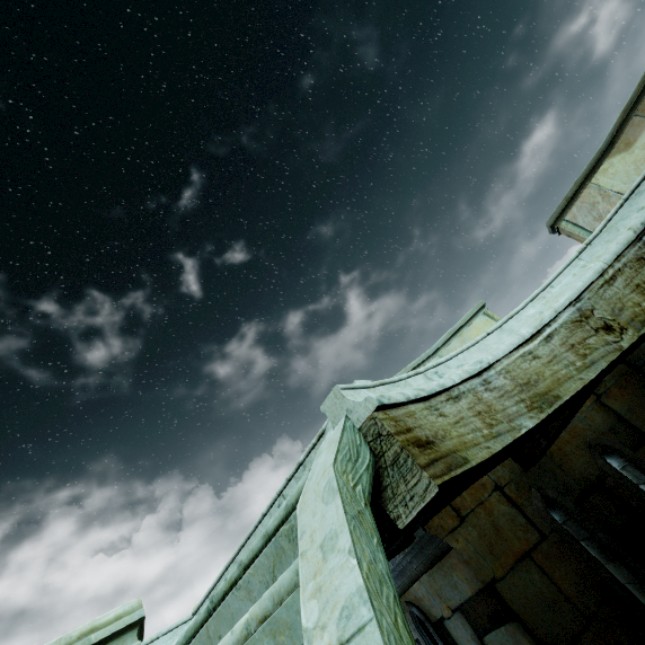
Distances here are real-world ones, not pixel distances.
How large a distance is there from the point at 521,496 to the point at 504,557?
2.33 feet

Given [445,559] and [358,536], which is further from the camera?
[445,559]

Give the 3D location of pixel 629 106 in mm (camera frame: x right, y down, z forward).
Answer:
(3711, -2598, 4515)

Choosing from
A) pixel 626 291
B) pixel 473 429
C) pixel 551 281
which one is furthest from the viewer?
pixel 551 281

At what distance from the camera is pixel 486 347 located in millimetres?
2487

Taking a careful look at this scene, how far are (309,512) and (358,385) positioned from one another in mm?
728

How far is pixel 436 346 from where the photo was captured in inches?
219

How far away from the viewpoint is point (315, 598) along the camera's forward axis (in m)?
1.07

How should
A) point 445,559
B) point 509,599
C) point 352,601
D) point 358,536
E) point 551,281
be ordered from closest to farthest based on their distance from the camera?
point 352,601, point 358,536, point 551,281, point 509,599, point 445,559

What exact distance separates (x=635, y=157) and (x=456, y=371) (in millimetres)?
4462

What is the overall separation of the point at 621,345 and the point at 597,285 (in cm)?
44

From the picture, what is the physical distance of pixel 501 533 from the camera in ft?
13.2

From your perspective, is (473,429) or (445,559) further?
(445,559)

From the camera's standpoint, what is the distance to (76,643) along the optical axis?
2402 millimetres

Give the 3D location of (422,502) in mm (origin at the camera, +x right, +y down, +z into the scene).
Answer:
(407, 740, 1460)

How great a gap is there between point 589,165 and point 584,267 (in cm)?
333

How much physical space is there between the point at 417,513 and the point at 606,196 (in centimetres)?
526

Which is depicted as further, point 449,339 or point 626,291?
point 449,339

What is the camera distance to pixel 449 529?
412 centimetres

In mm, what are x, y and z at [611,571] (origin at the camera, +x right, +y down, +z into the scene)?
(3200, 2762, 3959)

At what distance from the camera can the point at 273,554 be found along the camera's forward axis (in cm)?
180

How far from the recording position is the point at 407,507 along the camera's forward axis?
150cm

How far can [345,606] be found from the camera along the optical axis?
977 mm
